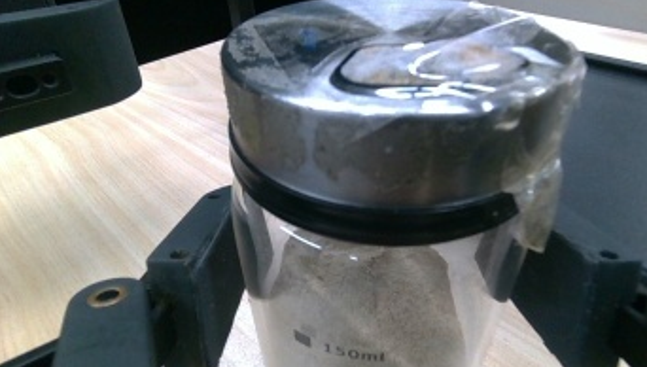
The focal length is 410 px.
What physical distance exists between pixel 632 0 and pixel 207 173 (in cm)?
155.6

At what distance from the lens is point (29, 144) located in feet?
0.85

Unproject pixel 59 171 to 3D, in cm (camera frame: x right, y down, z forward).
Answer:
(-14.9, -0.7, 23.6)

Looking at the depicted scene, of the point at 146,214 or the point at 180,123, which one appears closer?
the point at 146,214

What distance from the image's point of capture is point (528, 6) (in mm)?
1460

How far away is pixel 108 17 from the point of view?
0.10 meters

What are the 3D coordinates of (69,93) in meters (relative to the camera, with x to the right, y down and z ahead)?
(-0.059, -0.021, 0.097)

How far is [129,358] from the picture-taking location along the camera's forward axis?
0.05 m

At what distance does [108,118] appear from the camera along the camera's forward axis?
283 mm

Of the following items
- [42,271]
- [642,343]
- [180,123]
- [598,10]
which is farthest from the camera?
[598,10]

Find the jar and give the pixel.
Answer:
(381, 244)

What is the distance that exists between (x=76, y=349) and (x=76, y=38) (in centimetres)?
7.0

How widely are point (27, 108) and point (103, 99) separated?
0.051 feet

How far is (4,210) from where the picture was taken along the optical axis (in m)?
0.21

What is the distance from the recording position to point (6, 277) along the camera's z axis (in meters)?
0.17

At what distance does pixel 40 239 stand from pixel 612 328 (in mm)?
218

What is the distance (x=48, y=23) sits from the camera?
8.9 centimetres

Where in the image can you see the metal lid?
[400,84]
